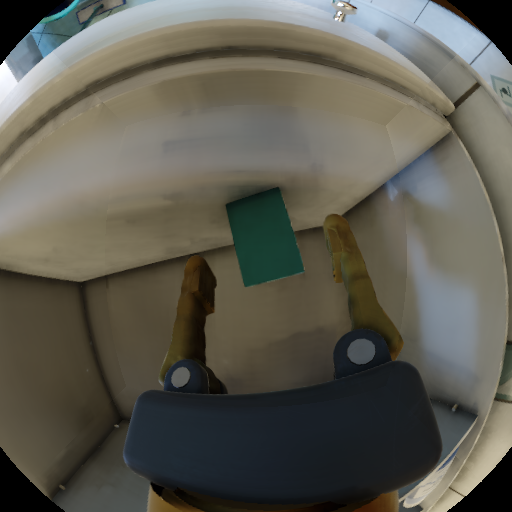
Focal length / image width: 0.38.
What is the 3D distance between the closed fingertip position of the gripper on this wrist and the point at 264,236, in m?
0.024

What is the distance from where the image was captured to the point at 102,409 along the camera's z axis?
0.189m

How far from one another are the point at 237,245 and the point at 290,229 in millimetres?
45

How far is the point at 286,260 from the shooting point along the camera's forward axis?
150 mm

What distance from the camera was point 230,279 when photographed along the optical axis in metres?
0.309

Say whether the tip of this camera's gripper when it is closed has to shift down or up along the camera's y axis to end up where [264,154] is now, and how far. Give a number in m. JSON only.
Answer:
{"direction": "up", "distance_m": 0.061}

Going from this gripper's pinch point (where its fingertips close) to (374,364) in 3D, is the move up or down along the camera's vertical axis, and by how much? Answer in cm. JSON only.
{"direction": "down", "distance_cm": 3.4}

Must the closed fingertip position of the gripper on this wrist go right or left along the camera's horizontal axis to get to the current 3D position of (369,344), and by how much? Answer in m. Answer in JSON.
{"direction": "right", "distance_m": 0.028}

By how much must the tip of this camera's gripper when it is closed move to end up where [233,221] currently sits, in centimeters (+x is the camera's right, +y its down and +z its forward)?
(-2.6, -2.7, 2.7)

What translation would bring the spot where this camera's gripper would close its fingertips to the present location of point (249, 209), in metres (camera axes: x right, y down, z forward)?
(-0.012, -0.037, 0.025)

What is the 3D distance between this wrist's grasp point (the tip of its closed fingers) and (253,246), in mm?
23

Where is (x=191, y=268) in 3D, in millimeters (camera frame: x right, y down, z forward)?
(-44, 9, 127)

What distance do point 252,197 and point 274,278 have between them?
7.1 cm

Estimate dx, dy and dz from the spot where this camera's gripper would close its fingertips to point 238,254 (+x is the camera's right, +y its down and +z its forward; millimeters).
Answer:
(-21, 1, 23)

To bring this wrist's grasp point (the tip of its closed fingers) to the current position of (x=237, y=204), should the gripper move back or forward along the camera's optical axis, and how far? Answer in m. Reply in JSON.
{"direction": "forward", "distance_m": 0.028}

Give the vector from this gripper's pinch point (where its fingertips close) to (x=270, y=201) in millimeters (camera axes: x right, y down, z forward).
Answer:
(5, -43, 21)

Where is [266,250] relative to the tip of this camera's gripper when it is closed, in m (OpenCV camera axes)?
(0.002, -0.002, 0.018)

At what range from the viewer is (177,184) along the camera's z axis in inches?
4.54

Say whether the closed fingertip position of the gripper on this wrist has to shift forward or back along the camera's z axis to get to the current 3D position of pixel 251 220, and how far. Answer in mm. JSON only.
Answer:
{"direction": "forward", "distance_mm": 23}

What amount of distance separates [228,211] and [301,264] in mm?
77
